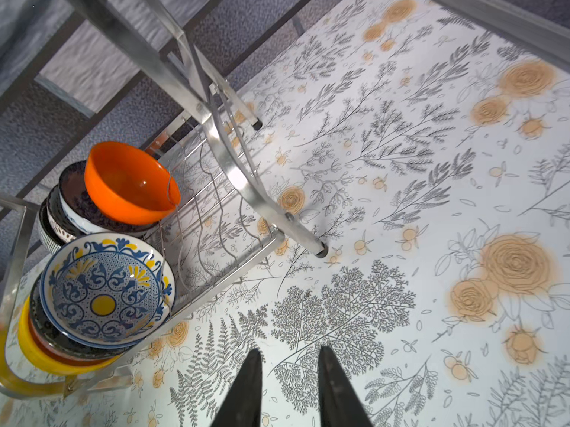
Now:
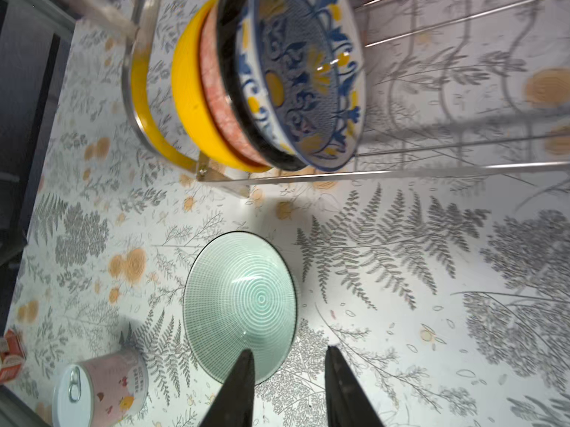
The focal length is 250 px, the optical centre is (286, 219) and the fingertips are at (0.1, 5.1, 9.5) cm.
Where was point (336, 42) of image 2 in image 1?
[142, 257]
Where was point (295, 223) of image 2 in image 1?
[167, 384]
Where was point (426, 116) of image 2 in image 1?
[221, 264]
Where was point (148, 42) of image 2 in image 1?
[7, 321]
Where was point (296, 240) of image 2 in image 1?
[171, 399]
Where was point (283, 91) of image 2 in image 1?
[114, 301]
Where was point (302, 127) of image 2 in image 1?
[137, 314]
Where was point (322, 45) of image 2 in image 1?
[135, 262]
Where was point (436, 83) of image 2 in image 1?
[220, 243]
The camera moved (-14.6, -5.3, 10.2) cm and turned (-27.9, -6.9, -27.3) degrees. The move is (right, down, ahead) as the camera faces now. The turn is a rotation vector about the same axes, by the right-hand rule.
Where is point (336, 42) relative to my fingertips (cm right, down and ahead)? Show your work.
Match in image 1: (142, 257)
Lens distortion: small
Without the rotation = (142, 257) rotated by (27.9, 6.9, 27.3) degrees = (194, 69)
Disparity in x = 194 − 336 = -142 px
Pixels from centre = 194 − 286 = -92 px
Depth = (focal length × move right − pixels from centre × move ahead) ÷ disparity = (250 × (-14.6) − (-92) × 10.2) ÷ (-142) = (-3650 − (-938.4)) ÷ (-142) = -2711.6 ÷ (-142) = 19.1 cm
Right of the camera ≈ 3.8 cm
Down from the camera ≈ -12.7 cm
Offset = (right, down, depth) − fingertips = (3.8, -12.7, 19.1) − (0.1, 5.1, 9.5) = (3.7, -17.8, 9.6) cm
Would the fingertips close on that exact spot? no
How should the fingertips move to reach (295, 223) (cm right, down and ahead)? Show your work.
Match in image 1: (167, 384)
Lens distortion: small
Without the rotation = (167, 384) rotated by (27.9, 6.9, 27.3) degrees = (188, 192)
Disparity in x = 188 − 295 = -107 px
Pixels from centre = 188 − 286 = -98 px
Depth = (focal length × move right − pixels from centre × move ahead) ÷ disparity = (250 × (-14.6) − (-98) × 10.2) ÷ (-107) = (-3650 − (-999.6)) ÷ (-107) = -2650.4 ÷ (-107) = 24.8 cm
Right of the camera = (x − centre x) × depth ÷ focal length = (295 − 286) × 24.8 ÷ 250 = 0.9 cm
Down from the camera = (y − centre y) × depth ÷ focal length = (223 − 219) × 24.8 ÷ 250 = 0.4 cm
Offset = (right, down, depth) − fingertips = (0.9, 0.4, 24.8) − (0.1, 5.1, 9.5) = (0.8, -4.7, 15.3) cm
Would the fingertips close on that exact spot? no
